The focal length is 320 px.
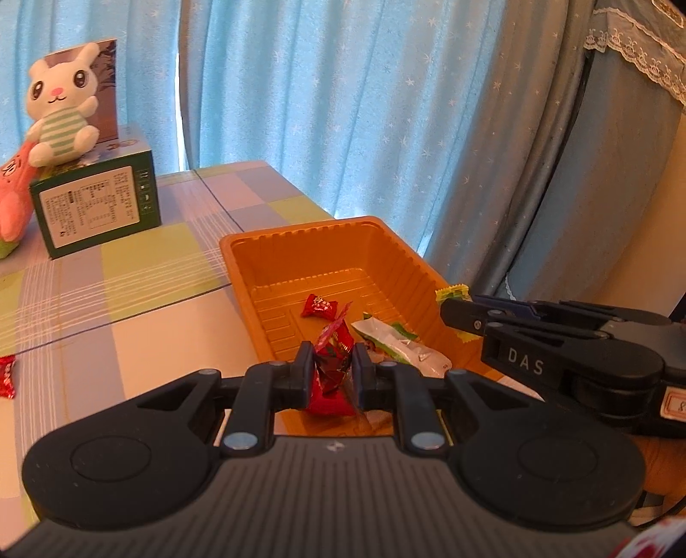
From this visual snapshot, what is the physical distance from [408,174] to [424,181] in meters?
0.06

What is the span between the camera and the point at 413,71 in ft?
2.42

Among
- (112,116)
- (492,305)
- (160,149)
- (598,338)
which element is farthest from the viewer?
(160,149)

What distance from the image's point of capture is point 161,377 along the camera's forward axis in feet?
0.88

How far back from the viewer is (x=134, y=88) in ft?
1.65

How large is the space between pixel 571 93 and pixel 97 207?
134.2 cm

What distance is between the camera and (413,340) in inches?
12.66

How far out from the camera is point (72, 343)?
10.40 inches

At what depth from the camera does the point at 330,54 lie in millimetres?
648

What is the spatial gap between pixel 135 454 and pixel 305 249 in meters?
0.35

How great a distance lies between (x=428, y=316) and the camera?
0.35 meters

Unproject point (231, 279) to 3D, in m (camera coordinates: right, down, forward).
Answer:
(-0.100, 0.008, 0.298)

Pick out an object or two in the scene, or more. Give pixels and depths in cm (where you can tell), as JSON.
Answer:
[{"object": "green box", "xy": [97, 206], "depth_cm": 36.9}, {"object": "red foil candy", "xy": [332, 354], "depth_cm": 13.1}, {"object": "white-green packet", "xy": [399, 344], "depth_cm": 30.4}, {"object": "white bunny plush", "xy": [60, 125]}, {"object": "checked tablecloth", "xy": [129, 301], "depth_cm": 33.1}, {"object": "orange tray", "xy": [300, 253], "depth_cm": 39.6}]

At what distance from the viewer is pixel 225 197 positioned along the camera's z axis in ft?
1.84

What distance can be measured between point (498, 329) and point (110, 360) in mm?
342

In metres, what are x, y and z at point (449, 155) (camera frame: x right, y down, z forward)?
(0.344, -0.350, 0.882)

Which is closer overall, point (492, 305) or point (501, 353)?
point (501, 353)

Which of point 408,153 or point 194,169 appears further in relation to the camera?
point 408,153
